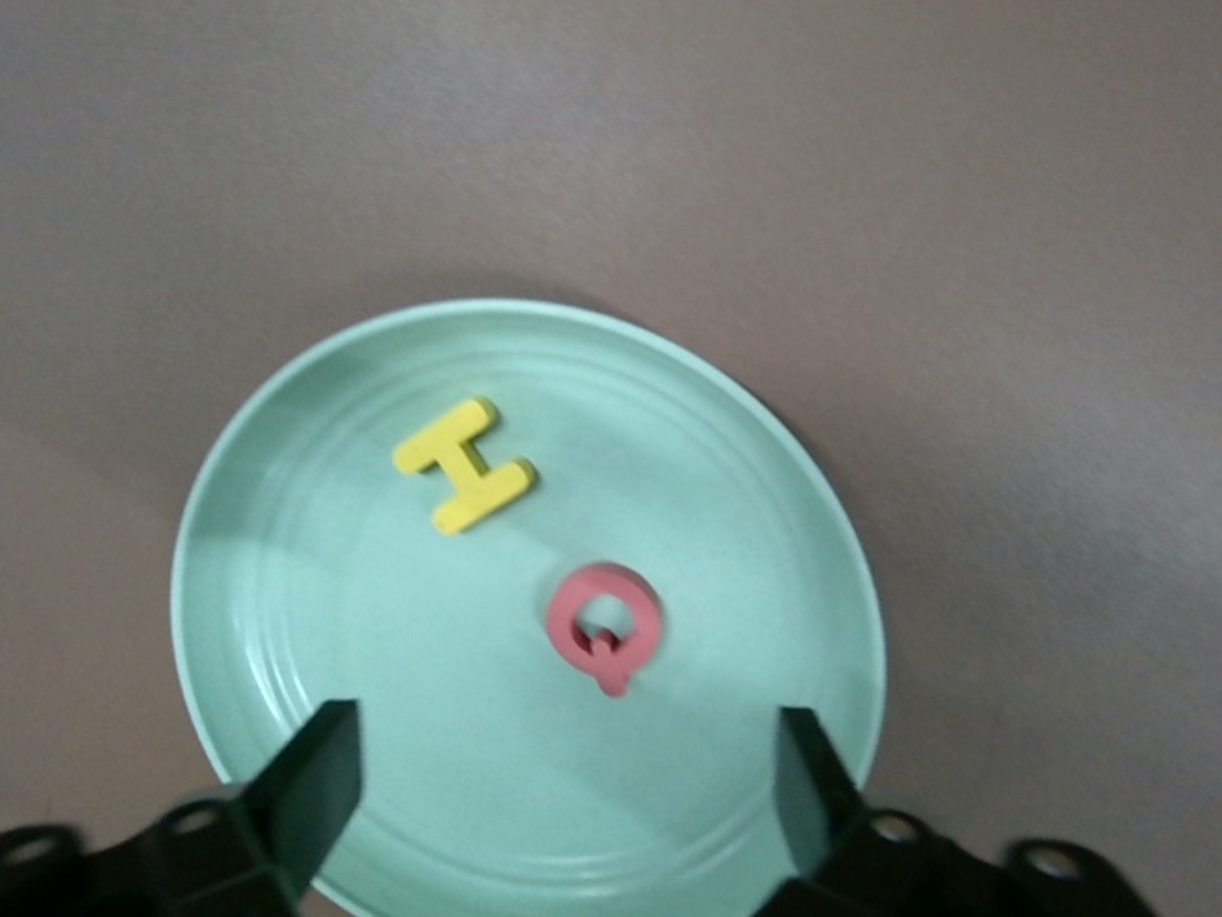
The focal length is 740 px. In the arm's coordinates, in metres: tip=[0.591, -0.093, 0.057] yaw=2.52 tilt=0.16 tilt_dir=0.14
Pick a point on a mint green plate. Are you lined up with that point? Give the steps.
Mint green plate: pixel (802, 495)
Spot straight below the gripper: (602, 644)
Offset right in the image ≈ 0.054 m
Offset up in the image ≈ 0.048 m
Image right, in the arm's axes = (cos(yaw), sin(yaw)) = (cos(2.52), sin(2.52)) = (-0.813, 0.582)
Image up, in the arm's axes = (-sin(yaw), cos(yaw)) = (-0.582, -0.813)
Move = offset right · image right + offset up · image up = 0.054 · (-0.813, 0.582) + 0.048 · (-0.582, -0.813) = (-0.072, -0.008) m
New position = tip + move = (0.591, -0.093) + (-0.072, -0.008) = (0.519, -0.101) m
Distance to move = √((-0.072)² + (-0.008)²) = 0.072 m
Lined up (within 0.02 m)? 0.072 ≥ 0.02, so no
